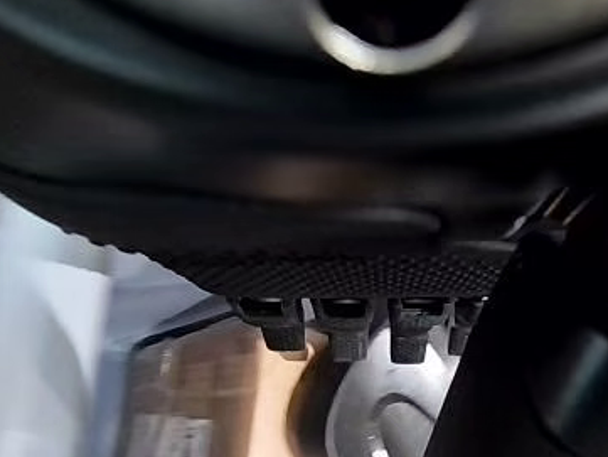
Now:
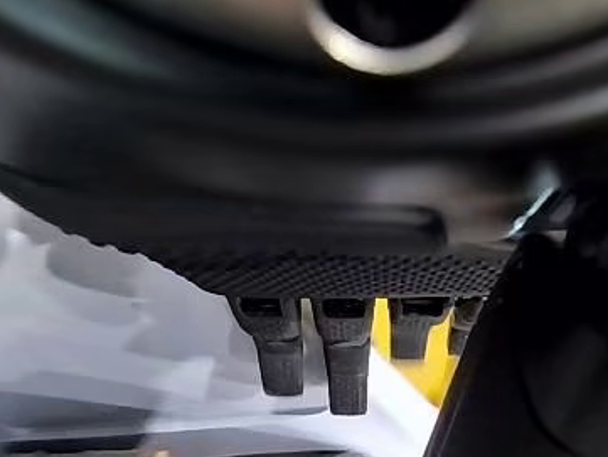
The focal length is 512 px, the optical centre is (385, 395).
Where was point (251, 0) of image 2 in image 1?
on the gripper
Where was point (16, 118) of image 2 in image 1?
on the gripper
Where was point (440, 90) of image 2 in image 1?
on the gripper
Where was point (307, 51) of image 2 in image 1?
on the gripper
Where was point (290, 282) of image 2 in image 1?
on the gripper
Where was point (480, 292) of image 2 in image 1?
on the gripper
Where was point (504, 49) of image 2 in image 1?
on the gripper
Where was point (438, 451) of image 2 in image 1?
on the gripper
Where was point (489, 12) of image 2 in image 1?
on the gripper
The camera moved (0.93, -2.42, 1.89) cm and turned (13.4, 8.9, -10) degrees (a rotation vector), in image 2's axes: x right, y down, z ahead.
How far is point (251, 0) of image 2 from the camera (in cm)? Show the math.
Same point in image 1: it moves with the camera, so can't triangulate
Estimated depth ≈ 4.2 cm
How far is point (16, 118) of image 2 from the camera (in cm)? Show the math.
Same point in image 1: it moves with the camera, so can't triangulate
Estimated depth ≈ 5.1 cm
